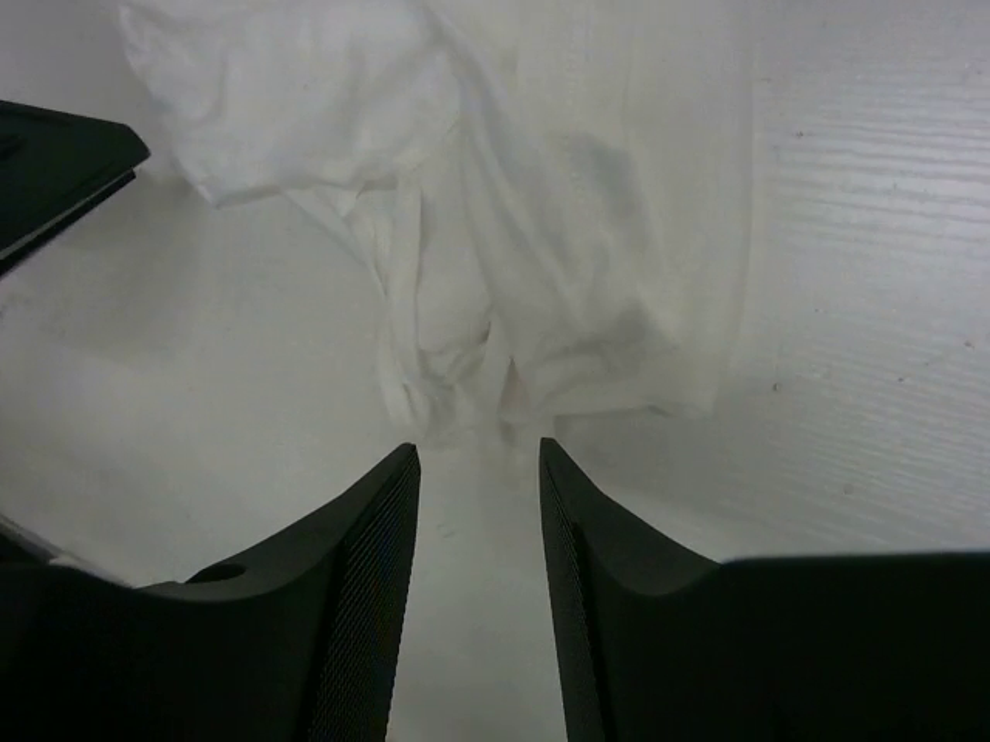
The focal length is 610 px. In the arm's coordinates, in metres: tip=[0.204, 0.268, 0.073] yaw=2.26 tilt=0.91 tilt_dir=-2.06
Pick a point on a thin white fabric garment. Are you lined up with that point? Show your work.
Thin white fabric garment: at (531, 166)
Spot straight below the gripper: (558, 426)
Offset right in the image: about -0.007 m
Offset up in the image: about 0.083 m
Image right, in the arm's axes = (cos(yaw), sin(yaw)) = (cos(2.26), sin(2.26)) = (-0.636, 0.772)
Image up, in the arm's axes = (-sin(yaw), cos(yaw)) = (-0.772, -0.636)
Move = offset right * image right + offset up * image up = -0.007 * (-0.636, 0.772) + 0.083 * (-0.772, -0.636) = (-0.060, -0.058) m
New position = tip + move = (0.204, 0.268) + (-0.060, -0.058) = (0.144, 0.210) m
Length of the move = sqrt((-0.060)^2 + (-0.058)^2) = 0.083 m
Lined up (within 0.02 m)? 0.083 >= 0.02, so no
